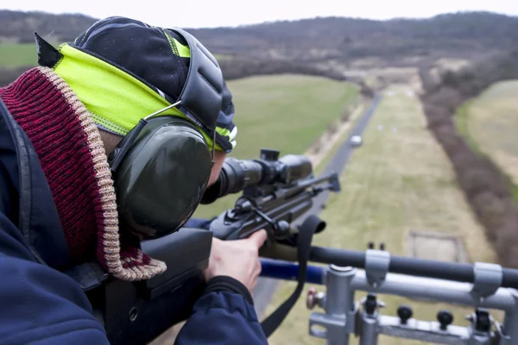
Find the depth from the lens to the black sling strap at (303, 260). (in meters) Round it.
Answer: That's 0.95m.
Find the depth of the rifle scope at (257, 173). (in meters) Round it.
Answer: That's 1.04m.
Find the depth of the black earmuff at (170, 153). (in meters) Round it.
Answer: That's 0.64m.
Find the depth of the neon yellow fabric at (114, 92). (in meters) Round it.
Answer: That's 0.64m.
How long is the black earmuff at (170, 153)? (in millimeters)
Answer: About 211mm.
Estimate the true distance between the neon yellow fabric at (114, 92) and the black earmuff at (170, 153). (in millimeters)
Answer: 87mm
